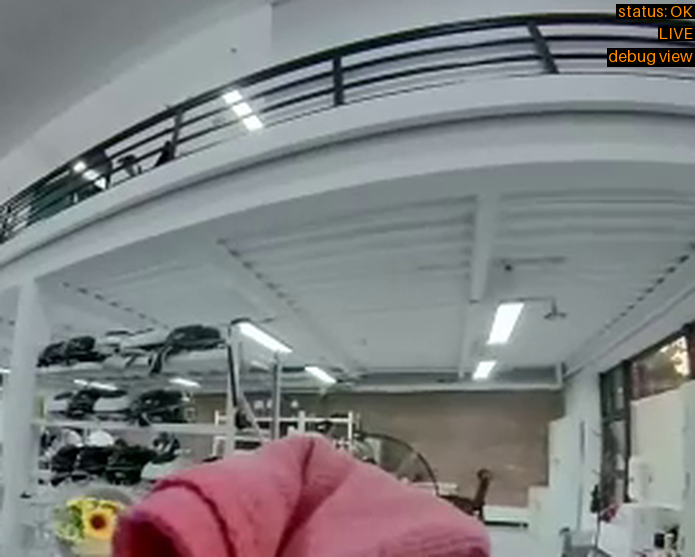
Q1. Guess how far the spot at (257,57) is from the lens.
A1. 11.6 ft

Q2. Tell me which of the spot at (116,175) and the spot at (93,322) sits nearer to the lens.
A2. the spot at (116,175)

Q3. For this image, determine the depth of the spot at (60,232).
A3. 8.8 ft

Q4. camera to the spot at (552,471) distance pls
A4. 16.2 ft

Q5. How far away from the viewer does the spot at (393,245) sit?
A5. 10.4 ft

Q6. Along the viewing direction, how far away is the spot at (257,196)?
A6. 7.3 ft

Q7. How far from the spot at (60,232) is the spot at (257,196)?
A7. 6.0 ft

